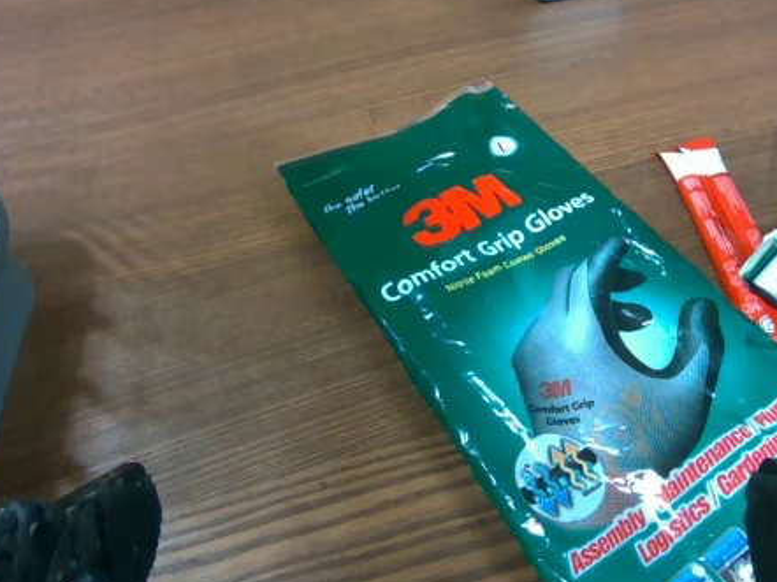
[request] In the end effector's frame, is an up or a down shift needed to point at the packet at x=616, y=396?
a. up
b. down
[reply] b. down
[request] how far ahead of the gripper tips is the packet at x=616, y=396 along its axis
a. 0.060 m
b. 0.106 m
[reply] b. 0.106 m
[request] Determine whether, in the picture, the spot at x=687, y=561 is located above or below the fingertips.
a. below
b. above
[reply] a. below
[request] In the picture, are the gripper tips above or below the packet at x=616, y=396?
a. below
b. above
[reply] a. below
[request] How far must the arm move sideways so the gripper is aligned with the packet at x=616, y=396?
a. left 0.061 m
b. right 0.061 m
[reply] b. right 0.061 m
